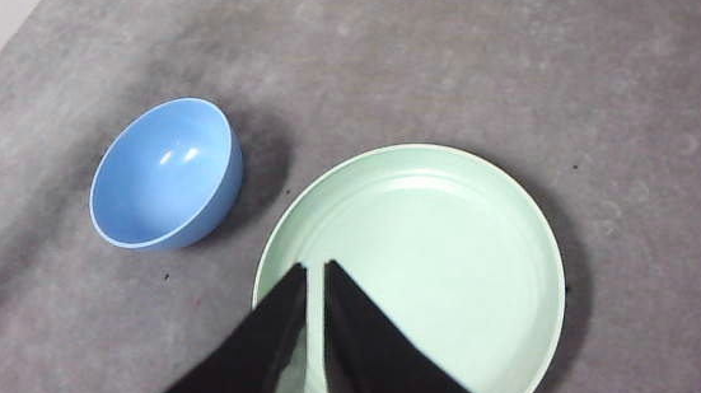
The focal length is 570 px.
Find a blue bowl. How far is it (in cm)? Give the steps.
Pixel: (166, 186)
Edges: (92, 215), (238, 143)
Span in the image = √((238 − 92)² + (215 − 143)²) = 163 px
True span ≈ 13.3 cm
Depth = focal length × true span / span in the image = 570 × 13.3 / 163 = 46.5 cm
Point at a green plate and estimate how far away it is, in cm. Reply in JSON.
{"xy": [437, 233], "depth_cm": 38.8}
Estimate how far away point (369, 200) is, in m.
0.415
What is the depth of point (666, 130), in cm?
36.3
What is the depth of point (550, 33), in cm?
43.5
